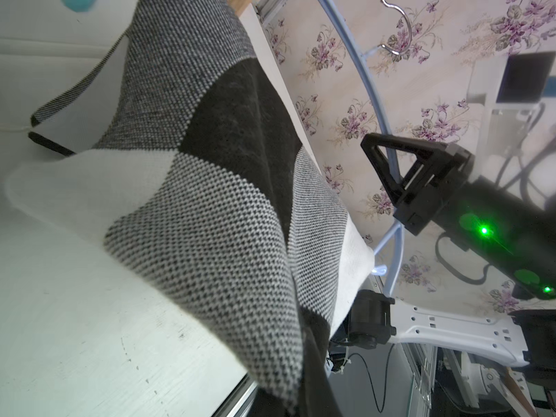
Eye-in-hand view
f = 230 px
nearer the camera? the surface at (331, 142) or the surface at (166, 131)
surface at (166, 131)
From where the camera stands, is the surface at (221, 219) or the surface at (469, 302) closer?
surface at (221, 219)
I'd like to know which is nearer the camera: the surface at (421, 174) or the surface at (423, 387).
surface at (421, 174)
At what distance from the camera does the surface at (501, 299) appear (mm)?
576
